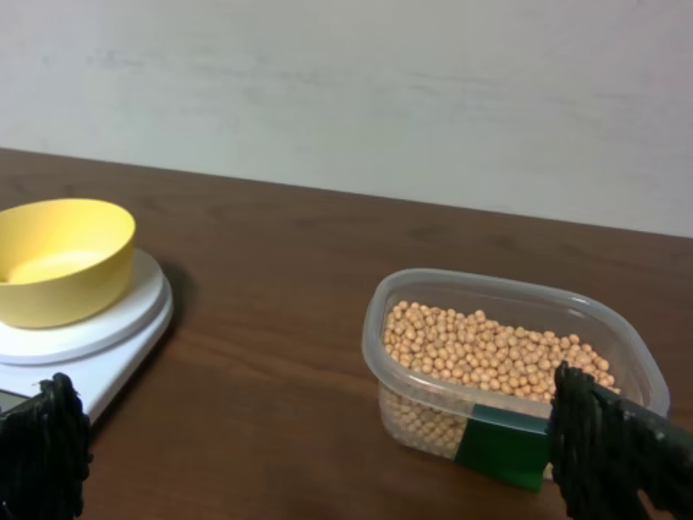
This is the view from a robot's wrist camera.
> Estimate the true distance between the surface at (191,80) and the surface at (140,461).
47.6cm.
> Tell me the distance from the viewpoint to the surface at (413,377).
25.0cm.
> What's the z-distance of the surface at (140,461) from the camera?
26.1cm.
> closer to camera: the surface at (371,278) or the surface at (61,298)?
The surface at (61,298).
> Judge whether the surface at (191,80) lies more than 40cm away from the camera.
Yes.
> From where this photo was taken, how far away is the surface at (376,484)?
26.5cm.
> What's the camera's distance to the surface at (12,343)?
28.4cm.
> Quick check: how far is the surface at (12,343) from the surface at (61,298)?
4.8cm.
